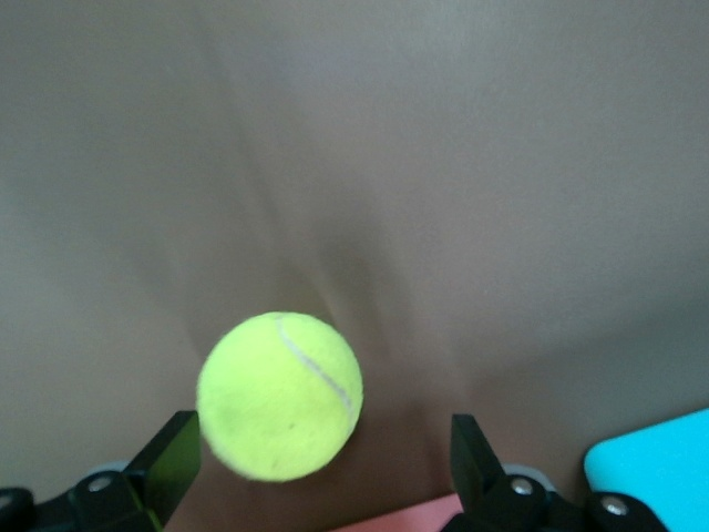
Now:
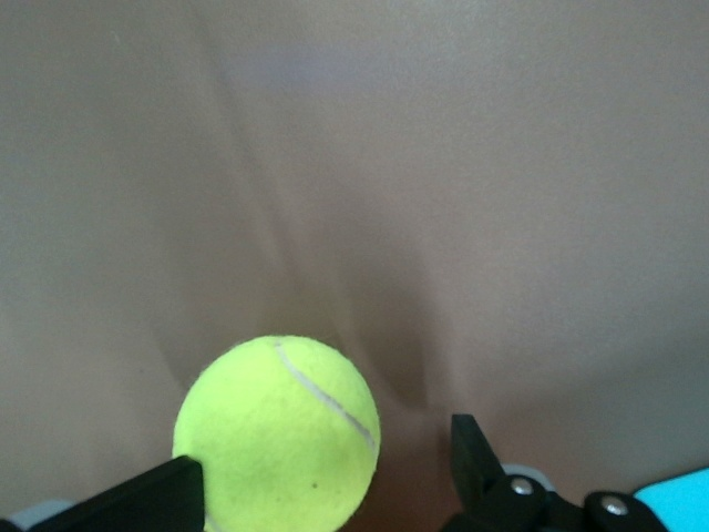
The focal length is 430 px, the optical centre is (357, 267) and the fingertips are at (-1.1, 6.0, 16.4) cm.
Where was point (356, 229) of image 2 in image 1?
[347, 220]
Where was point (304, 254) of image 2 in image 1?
[304, 241]
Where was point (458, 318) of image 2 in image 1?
[438, 299]
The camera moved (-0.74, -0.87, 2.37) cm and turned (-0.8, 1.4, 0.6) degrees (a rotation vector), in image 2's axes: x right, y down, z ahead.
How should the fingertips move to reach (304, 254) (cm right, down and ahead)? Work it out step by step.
In image 1: (304, 241)
Lens distortion: small
With the camera's turn undone = (304, 241) rotated by (0.8, -1.4, -0.6) degrees = (293, 235)
Parallax in y = 235 - 254 = -19 px
Pixels from centre = 235 - 267 = -32 px
Depth = (focal length * move down - pixels from centre * move ahead) / parallax = (430 * (-0.87) - (-32) * 2.37) / (-19) = (-374.1 - (-75.84)) / (-19) = -298.26 / (-19) = 15.7 cm
Right of the camera = (x - centre x) * depth / focal length = (304 - 357) * 15.7 / 430 = -1.9 cm
Down from the camera = (y - centre y) * depth / focal length = (254 - 267) * 15.7 / 430 = -0.5 cm
Offset = (right, down, depth) - fingertips = (-1.9, -0.5, 15.7) - (-1.1, 6.0, 16.4) = (-0.8, -6.5, -0.7) cm
If I closed now, would that point be between the fingertips? no
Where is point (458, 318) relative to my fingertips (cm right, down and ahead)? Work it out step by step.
In image 1: (438, 299)
Lens distortion: small
With the camera's turn undone = (438, 299) rotated by (0.8, -1.4, -0.6) degrees = (427, 292)
Parallax in x = 427 - 458 = -31 px
Pixels from centre = 427 - 357 = 70 px
Depth = (focal length * move right - pixels from centre * move ahead) / parallax = (430 * (-0.74) - 70 * 2.37) / (-31) = (-318.2 - 165.9) / (-31) = -484.1 / (-31) = 15.6 cm
Right of the camera = (x - centre x) * depth / focal length = (458 - 357) * 15.6 / 430 = 3.7 cm
Down from the camera = (y - centre y) * depth / focal length = (318 - 267) * 15.6 / 430 = 1.9 cm
Offset = (right, down, depth) - fingertips = (3.7, 1.9, 15.6) - (-1.1, 6.0, 16.4) = (4.8, -4.1, -0.8) cm
If I closed now, would that point be between the fingertips? no
